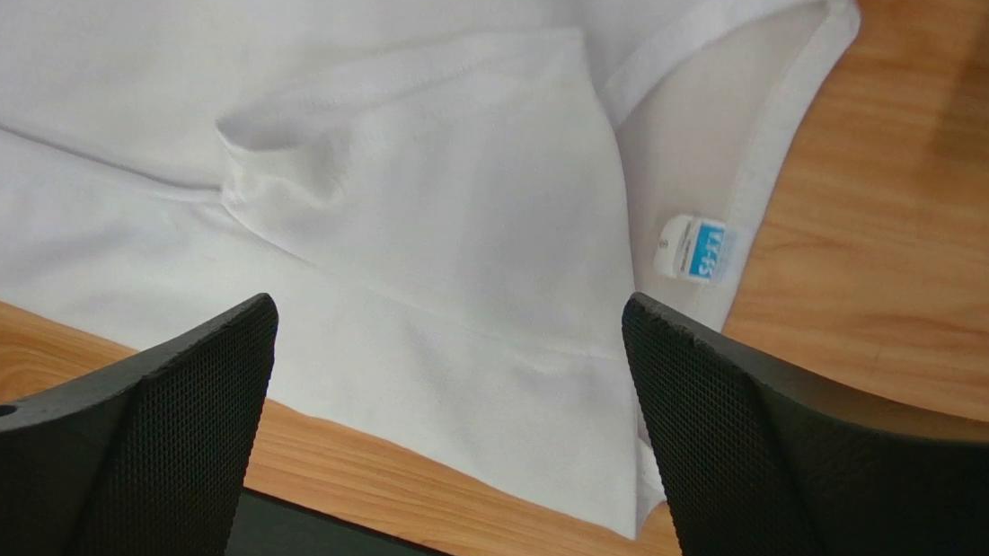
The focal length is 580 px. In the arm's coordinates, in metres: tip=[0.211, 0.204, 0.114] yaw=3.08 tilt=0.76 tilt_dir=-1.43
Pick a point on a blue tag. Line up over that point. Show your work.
Blue tag: pixel (708, 246)
Going straight down, the gripper lands at: (499, 244)
Offset right in the image ≈ 0.083 m
Offset up in the image ≈ 0.001 m
Image right, in the arm's axes = (cos(yaw), sin(yaw)) = (cos(3.08), sin(3.08)) = (-0.998, 0.062)
Image up, in the arm's axes = (-sin(yaw), cos(yaw)) = (-0.062, -0.998)
Move = offset right × image right + offset up × image up = 0.083 × (-0.998, 0.062) + 0.001 × (-0.062, -0.998) = (-0.083, 0.004) m
New position = tip + move = (0.211, 0.204) + (-0.083, 0.004) = (0.128, 0.208) m
Length of the move = √((-0.083)² + 0.004²) = 0.083 m
Lined up before the move (within 0.02 m)? 0.083 ≥ 0.02, so no
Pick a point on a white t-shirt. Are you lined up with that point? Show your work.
White t-shirt: pixel (229, 107)
Going straight down, the gripper lands at: (499, 244)
Offset right in the image ≈ -0.122 m
Offset up in the image ≈ 0.060 m
Image right, in the arm's axes = (cos(yaw), sin(yaw)) = (cos(3.08), sin(3.08)) = (-0.998, 0.062)
Image up, in the arm's axes = (-sin(yaw), cos(yaw)) = (-0.062, -0.998)
Move = offset right × image right + offset up × image up = -0.122 × (-0.998, 0.062) + 0.060 × (-0.062, -0.998) = (0.118, -0.067) m
New position = tip + move = (0.211, 0.204) + (0.118, -0.067) = (0.329, 0.137) m
Length of the move = √(0.118² + (-0.067)²) = 0.136 m
Lined up (within 0.02 m)? 0.136 ≥ 0.02, so no
